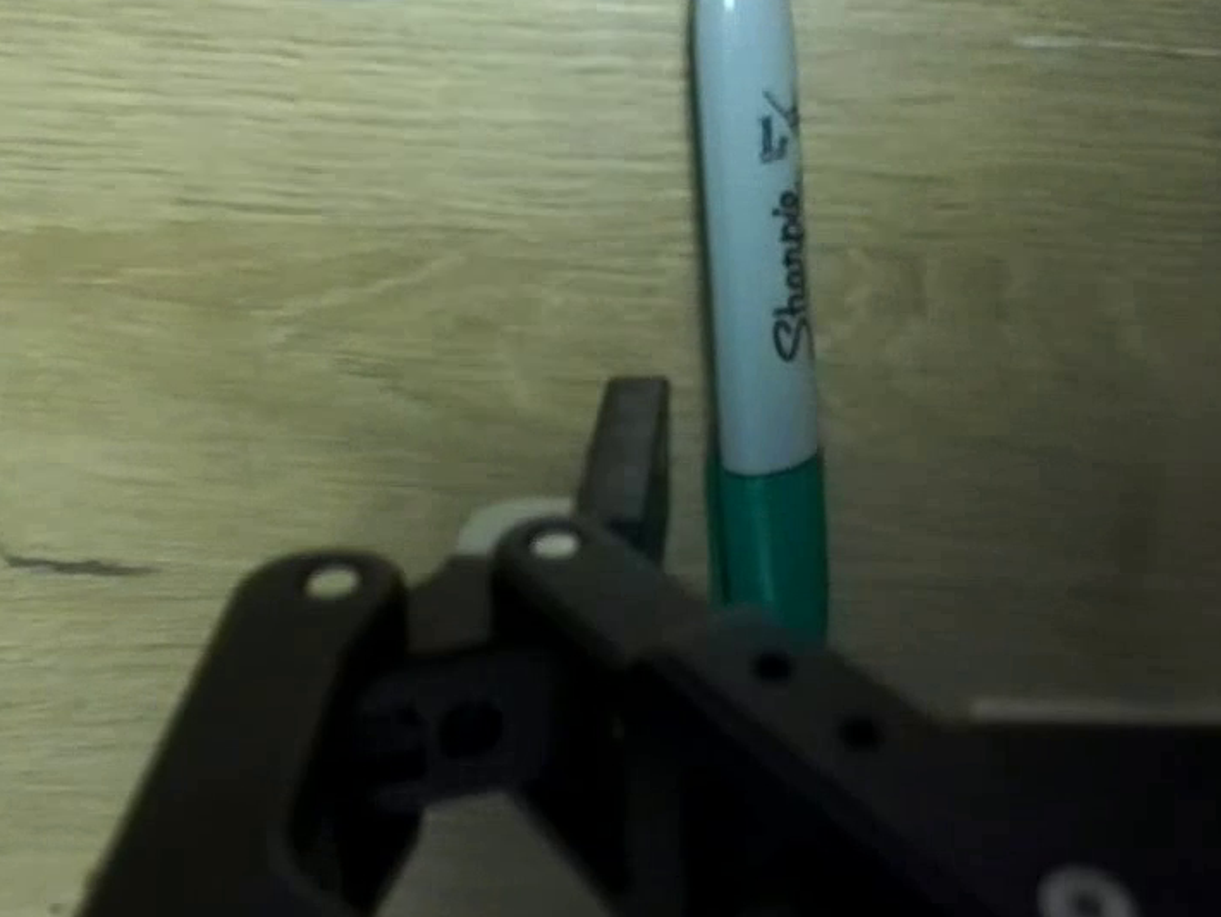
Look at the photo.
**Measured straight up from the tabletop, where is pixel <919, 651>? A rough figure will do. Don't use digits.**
zero millimetres

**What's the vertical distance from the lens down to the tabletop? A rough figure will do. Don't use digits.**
two hundred fourteen millimetres

